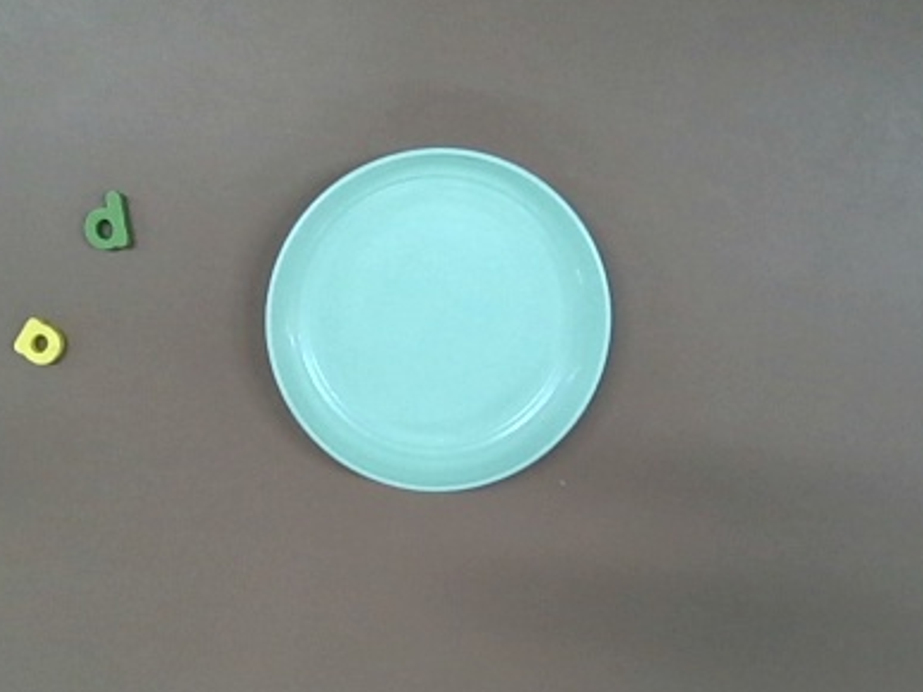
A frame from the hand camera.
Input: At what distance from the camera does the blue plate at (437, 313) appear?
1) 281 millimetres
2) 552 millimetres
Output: 2
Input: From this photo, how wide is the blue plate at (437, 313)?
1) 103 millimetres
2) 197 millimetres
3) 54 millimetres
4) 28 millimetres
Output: 2
